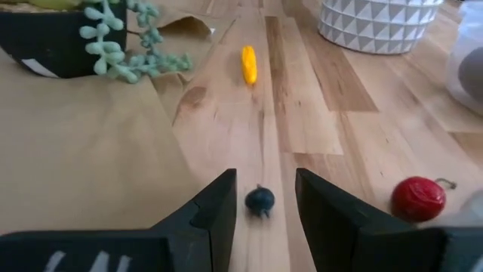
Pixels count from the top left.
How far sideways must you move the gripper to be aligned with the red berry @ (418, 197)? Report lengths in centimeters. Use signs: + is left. -7.3
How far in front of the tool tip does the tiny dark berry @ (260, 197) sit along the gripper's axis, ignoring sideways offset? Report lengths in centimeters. 0.8
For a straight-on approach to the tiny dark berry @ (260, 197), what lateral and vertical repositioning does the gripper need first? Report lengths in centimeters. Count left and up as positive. (0.3, -1.6)
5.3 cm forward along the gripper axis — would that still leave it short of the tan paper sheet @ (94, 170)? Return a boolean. false
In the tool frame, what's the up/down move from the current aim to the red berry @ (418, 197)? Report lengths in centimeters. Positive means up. -1.4
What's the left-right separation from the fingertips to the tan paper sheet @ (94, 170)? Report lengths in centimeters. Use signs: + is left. 9.6
